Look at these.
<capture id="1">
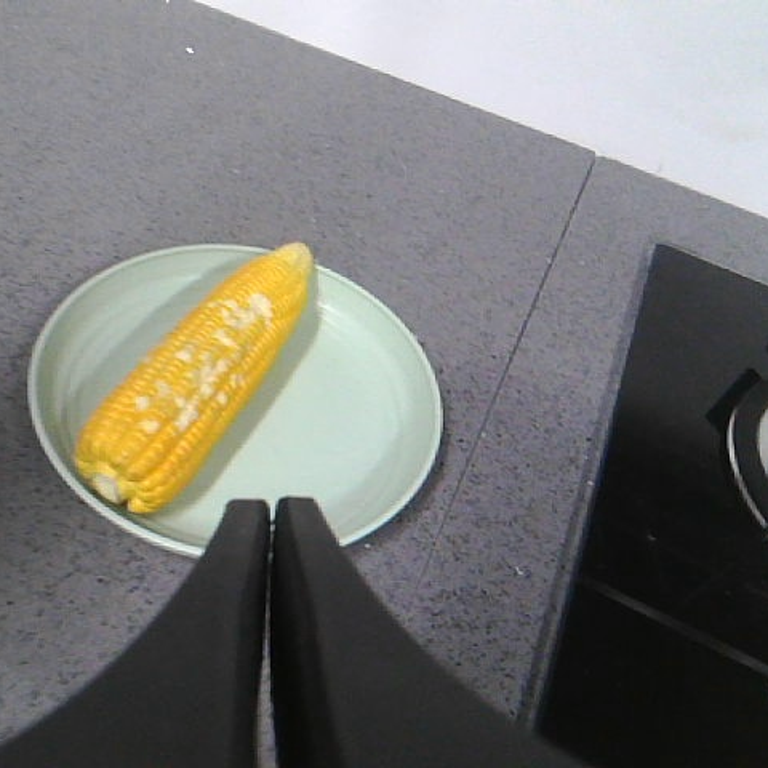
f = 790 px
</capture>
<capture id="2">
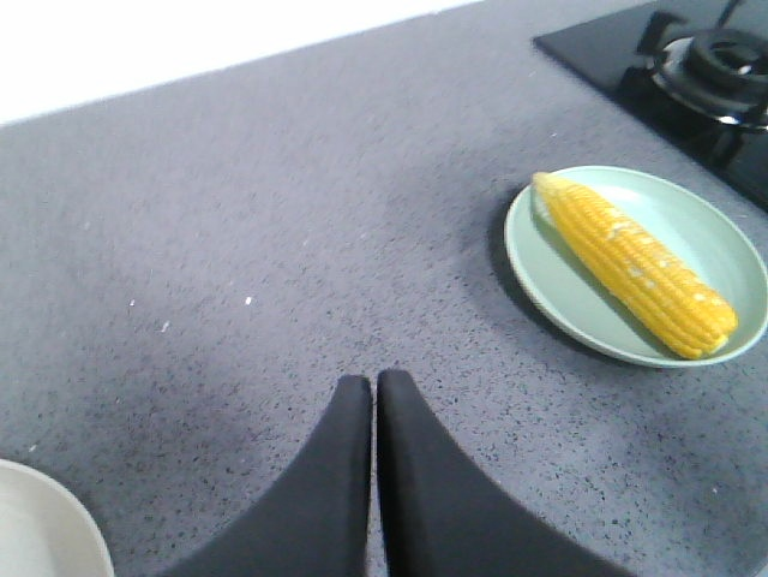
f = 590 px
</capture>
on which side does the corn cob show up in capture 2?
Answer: right
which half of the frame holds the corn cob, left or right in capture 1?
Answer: left
